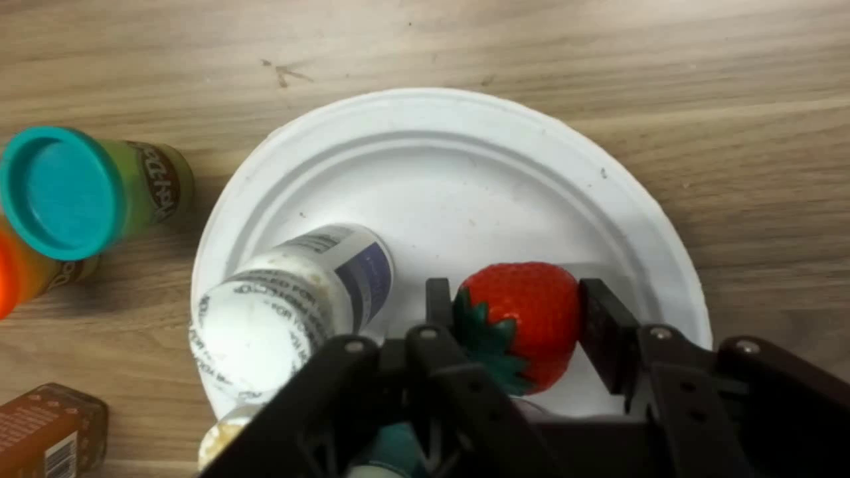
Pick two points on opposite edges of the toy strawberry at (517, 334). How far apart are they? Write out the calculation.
Actual span ≈ 4.3 cm
Opposite edges: (515, 263), (519, 394)
Apparent span = √((519 - 515)² + (394 - 263)²) = 131 px
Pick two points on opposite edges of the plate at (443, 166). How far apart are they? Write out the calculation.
Actual span ≈ 18.0 cm
Opposite edges: (215, 206), (668, 221)
Apparent span = √((668 - 215)² + (221 - 206)²) = 453 px
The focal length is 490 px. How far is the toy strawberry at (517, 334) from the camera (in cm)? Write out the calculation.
Depth = focal length × actual span / apparent span = 490 × 4.3 / 131 = 16.1 cm
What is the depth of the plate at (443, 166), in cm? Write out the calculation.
Depth = focal length × actual span / apparent span = 490 × 18.0 / 453 = 19.5 cm
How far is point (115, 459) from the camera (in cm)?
27.9
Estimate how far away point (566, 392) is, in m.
0.212
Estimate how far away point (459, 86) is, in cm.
19.8
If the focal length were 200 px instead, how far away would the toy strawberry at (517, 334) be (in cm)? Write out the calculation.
Depth = focal length × actual span / apparent span = 200 × 4.3 / 131 = 6.6 cm
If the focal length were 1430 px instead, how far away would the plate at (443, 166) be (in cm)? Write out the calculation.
Depth = focal length × actual span / apparent span = 1430 × 18.0 / 453 = 56.8 cm
